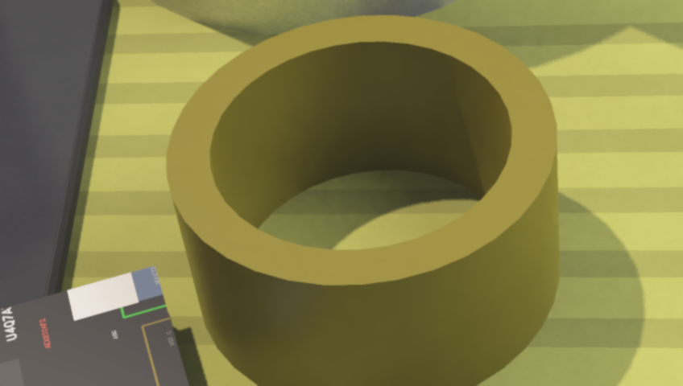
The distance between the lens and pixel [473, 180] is 0.456 m.
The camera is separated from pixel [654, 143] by 0.465 m.
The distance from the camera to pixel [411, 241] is 0.382 m.
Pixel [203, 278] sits 0.407 m from the camera.
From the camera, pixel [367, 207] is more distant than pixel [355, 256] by 0.079 m.
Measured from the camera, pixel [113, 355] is 0.406 m away.
